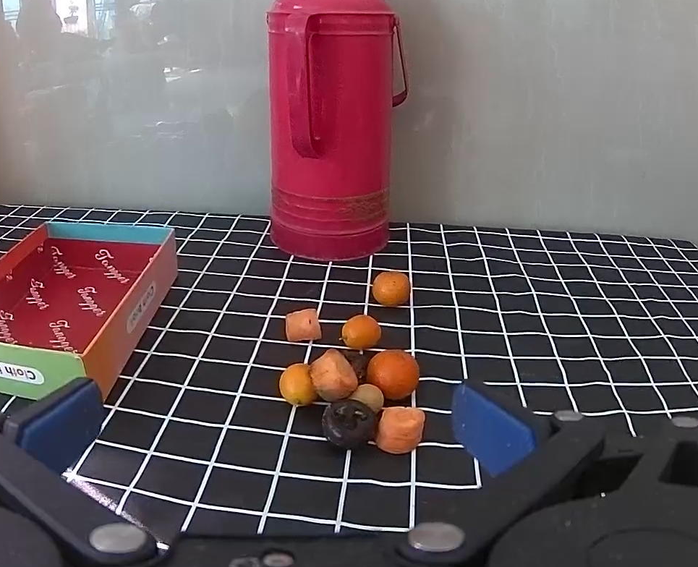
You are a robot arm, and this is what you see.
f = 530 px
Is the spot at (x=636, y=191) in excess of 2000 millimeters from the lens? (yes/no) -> no
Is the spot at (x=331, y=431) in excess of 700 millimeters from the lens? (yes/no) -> no
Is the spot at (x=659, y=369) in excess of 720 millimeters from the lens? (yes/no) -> no
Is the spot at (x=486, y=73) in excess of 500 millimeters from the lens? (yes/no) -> yes
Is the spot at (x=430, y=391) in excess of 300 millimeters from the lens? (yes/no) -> yes
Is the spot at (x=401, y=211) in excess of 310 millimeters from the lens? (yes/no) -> yes
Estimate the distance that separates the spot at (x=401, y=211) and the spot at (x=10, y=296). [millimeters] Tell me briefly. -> My estimate is 515 millimeters.
